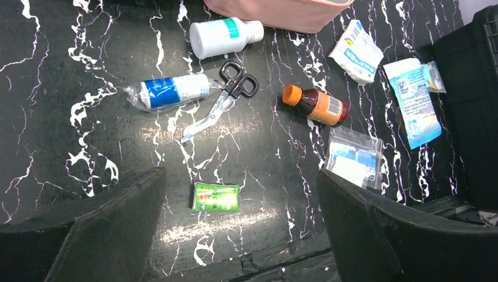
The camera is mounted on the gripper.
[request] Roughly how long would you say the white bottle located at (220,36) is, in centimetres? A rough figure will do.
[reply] roughly 10 centimetres
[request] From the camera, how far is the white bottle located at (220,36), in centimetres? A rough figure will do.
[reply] roughly 32 centimetres
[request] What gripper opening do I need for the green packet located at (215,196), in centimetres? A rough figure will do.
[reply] roughly 3 centimetres
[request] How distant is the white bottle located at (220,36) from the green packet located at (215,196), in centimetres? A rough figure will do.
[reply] roughly 20 centimetres
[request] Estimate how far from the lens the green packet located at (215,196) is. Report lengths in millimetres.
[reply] roughly 319 millimetres
